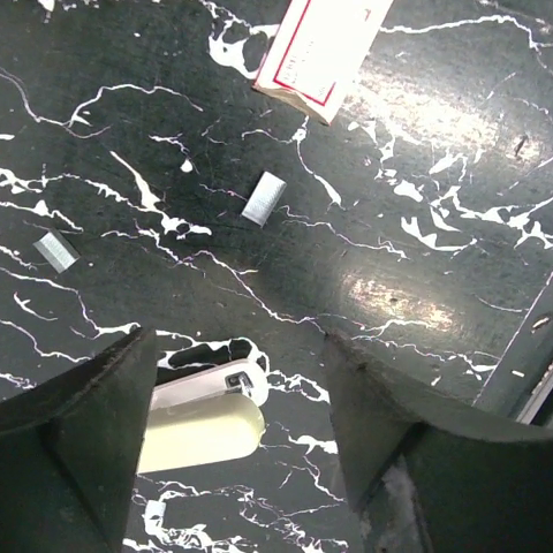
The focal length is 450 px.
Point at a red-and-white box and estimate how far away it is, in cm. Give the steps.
Position in the image: (323, 52)
Edge pixels: (281, 24), (361, 63)
Apparent size = √((361 - 281)² + (63 - 24)²) = 89 px
Real size ≈ 3.9 cm
Distance from the camera = focal length · real size / apparent size = 450 · 3.9 / 89 = 19.7 cm
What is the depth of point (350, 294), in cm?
24.2
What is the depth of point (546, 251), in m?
0.23
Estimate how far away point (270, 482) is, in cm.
28.6
